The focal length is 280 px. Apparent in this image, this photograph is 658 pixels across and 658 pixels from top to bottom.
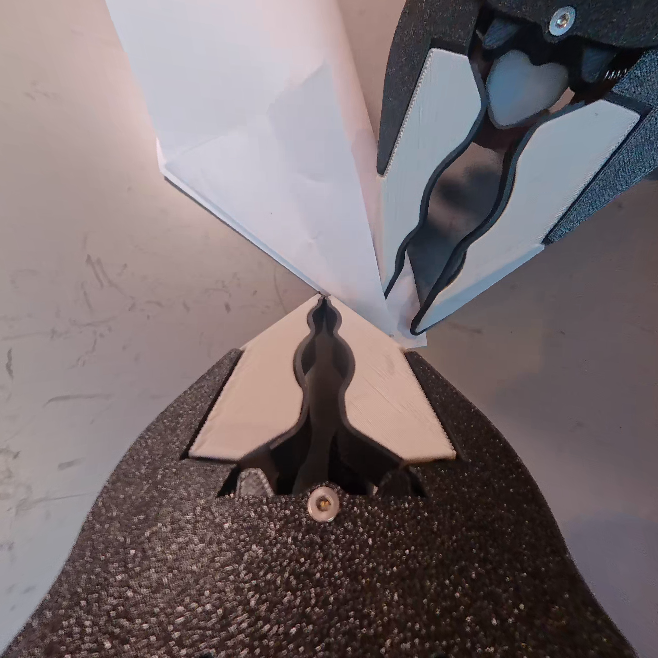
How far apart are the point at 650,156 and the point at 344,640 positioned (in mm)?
144

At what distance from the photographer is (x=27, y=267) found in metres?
0.147

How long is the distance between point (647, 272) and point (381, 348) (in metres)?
0.202

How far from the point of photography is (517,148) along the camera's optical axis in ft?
0.315

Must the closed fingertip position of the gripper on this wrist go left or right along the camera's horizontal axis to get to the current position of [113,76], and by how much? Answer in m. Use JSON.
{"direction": "left", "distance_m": 0.143}

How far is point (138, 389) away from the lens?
13.6 cm

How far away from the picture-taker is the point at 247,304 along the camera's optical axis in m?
0.151

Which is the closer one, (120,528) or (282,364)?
(120,528)

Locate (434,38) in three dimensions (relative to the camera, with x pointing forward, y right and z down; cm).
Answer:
(9.2, 3.5, -9.7)

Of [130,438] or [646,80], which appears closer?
[646,80]

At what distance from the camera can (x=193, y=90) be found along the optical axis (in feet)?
0.613

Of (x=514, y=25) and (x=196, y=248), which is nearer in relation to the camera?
(x=514, y=25)

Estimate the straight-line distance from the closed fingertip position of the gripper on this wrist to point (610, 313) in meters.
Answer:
0.169

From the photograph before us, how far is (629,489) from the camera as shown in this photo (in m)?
0.140

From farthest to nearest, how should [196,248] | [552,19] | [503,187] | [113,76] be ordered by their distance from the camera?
[113,76]
[196,248]
[503,187]
[552,19]

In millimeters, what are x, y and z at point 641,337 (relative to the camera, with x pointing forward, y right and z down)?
(162, 184, 5)

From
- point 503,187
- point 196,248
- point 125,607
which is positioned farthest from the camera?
point 196,248

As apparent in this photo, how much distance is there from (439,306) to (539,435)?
0.088 m

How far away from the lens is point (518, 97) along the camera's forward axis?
0.350 feet

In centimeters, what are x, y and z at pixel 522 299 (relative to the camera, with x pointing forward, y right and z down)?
(16.4, 11.5, -1.8)

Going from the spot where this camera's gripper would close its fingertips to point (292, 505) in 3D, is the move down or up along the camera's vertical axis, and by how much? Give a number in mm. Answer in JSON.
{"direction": "down", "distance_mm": 48}

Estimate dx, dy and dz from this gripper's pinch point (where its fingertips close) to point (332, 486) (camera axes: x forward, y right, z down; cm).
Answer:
(-2.9, 0.1, 8.5)

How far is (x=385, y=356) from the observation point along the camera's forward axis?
95mm

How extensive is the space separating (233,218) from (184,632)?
0.555 feet

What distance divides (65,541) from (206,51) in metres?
0.297

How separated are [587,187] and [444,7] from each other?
0.246 feet

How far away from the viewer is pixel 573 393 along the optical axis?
0.495 ft
